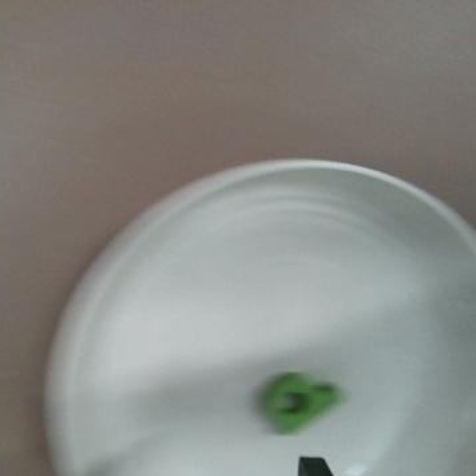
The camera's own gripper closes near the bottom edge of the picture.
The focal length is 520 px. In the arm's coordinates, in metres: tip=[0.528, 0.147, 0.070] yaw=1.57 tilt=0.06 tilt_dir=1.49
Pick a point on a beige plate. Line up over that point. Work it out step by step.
Beige plate: at (181, 360)
Spot straight below the gripper: (149, 399)
Offset right in the image ≈ 0.014 m
Offset up in the image ≈ 0.017 m
Image right, in the arm's axes = (cos(yaw), sin(yaw)) = (cos(1.57), sin(1.57)) = (0.001, 1.000)
Image up, in the arm's axes = (-sin(yaw), cos(yaw)) = (-1.000, 0.001)
Move = offset right · image right + offset up · image up = 0.014 · (0.001, 1.000) + 0.017 · (-1.000, 0.001) = (-0.017, 0.014) m
Target = tip + move = (0.528, 0.147) + (-0.017, 0.014) = (0.511, 0.161) m
Distance to move = √((-0.017)² + 0.014²) = 0.022 m
Already lined up (within 0.02 m)? 0.022 ≥ 0.02, so no
